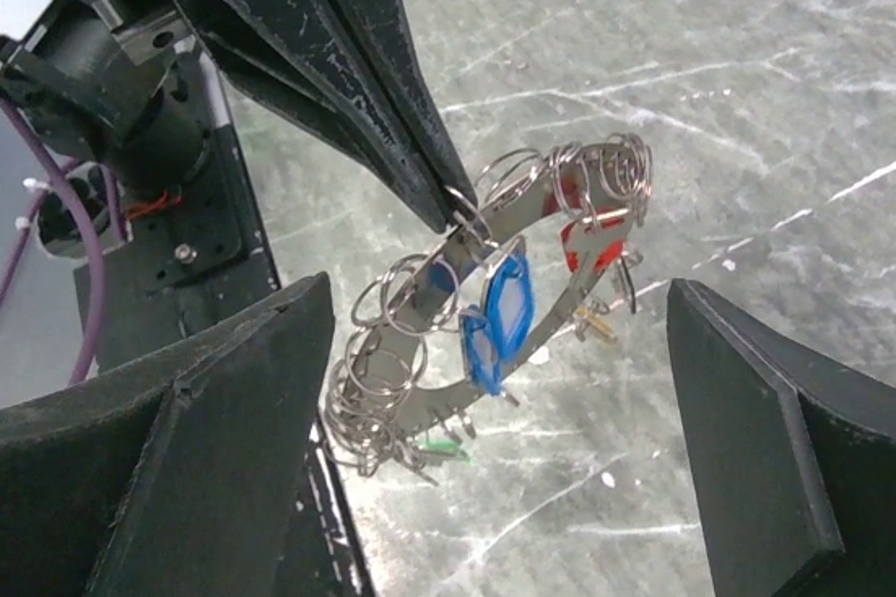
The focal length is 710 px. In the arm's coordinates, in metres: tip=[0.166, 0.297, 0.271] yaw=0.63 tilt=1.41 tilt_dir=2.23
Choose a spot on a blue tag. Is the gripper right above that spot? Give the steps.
Blue tag: at (498, 327)
Spot straight below the gripper: (584, 492)
Gap right in the image: about -0.010 m
Gap up in the image: about 0.013 m
Image right, in the arm's axes = (cos(yaw), sin(yaw)) = (cos(0.63), sin(0.63)) = (0.808, 0.589)
Image up, in the arm's axes = (-sin(yaw), cos(yaw)) = (-0.589, 0.808)
Move = gap right * image right + gap up * image up = -0.010 * (0.808, 0.589) + 0.013 * (-0.589, 0.808) = (-0.016, 0.005) m
Goal = tip + move = (0.166, 0.297) + (-0.016, 0.005) = (0.150, 0.302) m
Distance to move = sqrt((-0.016)^2 + 0.005^2) = 0.017 m
Lined up (within 0.02 m)? 0.017 < 0.02, so yes
